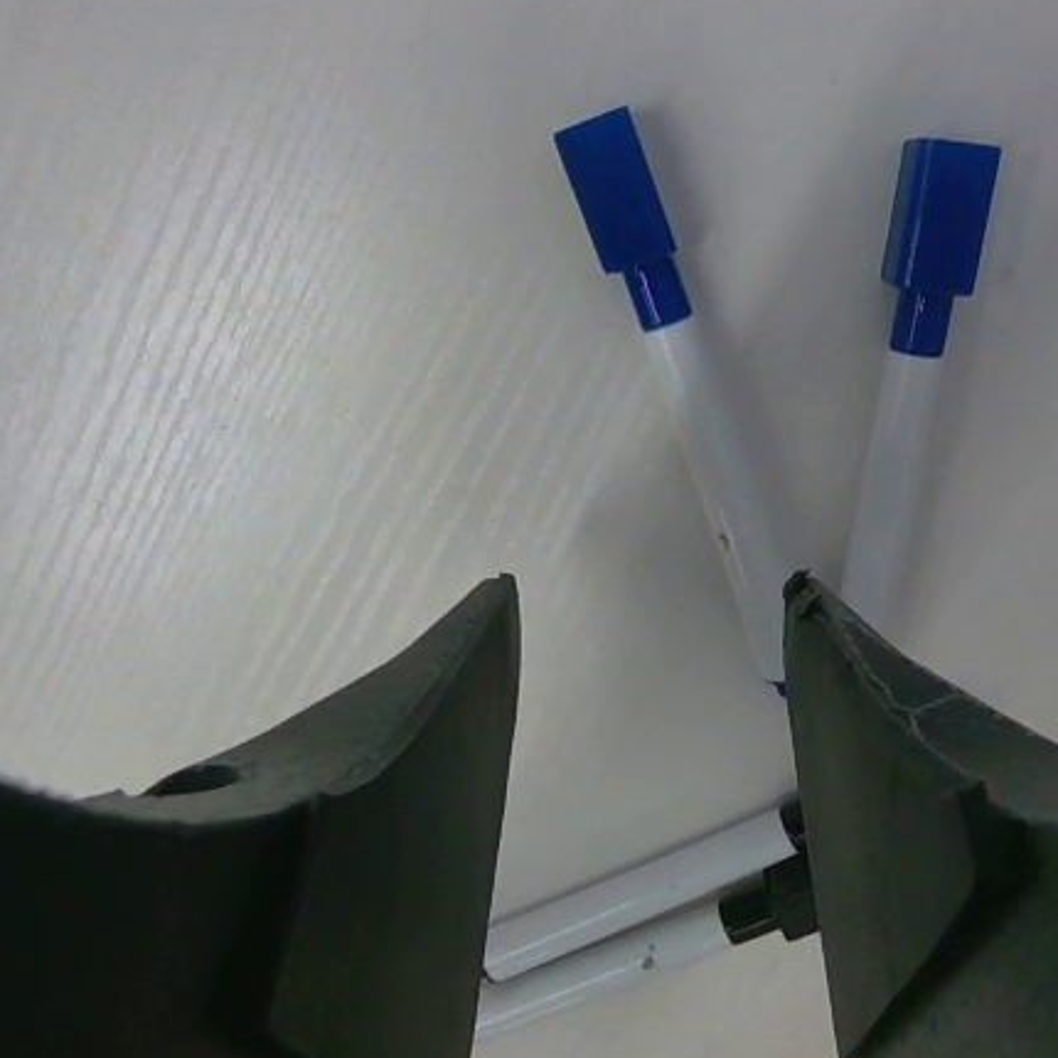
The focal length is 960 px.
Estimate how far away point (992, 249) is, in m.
0.161
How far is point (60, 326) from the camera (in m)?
0.163
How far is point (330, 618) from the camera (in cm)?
17.8
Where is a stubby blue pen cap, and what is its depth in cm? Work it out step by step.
Location: (946, 173)
Endpoints: (928, 288), (953, 140)
Apparent span = √((953 − 928)² + (288 − 140)²) = 150 px
Physical span ≈ 2.3 cm
Depth = focal length × physical span / apparent span = 960 × 2.3 / 150 = 14.7 cm
